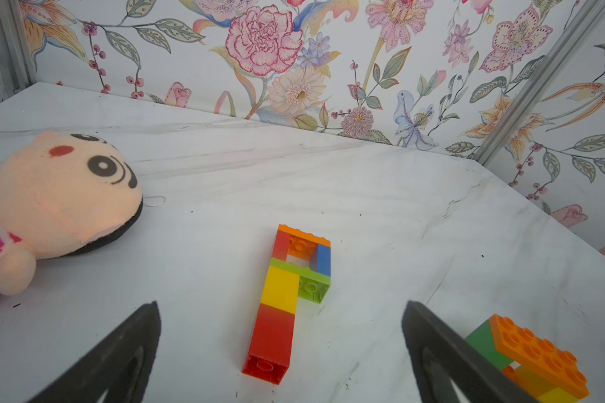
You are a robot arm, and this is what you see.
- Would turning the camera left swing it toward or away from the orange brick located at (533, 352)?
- Away from
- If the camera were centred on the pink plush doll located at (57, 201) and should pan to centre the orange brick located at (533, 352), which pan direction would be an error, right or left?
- Left
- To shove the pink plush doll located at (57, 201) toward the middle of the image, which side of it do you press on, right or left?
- Left
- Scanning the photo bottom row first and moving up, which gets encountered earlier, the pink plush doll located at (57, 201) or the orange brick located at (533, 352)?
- The orange brick
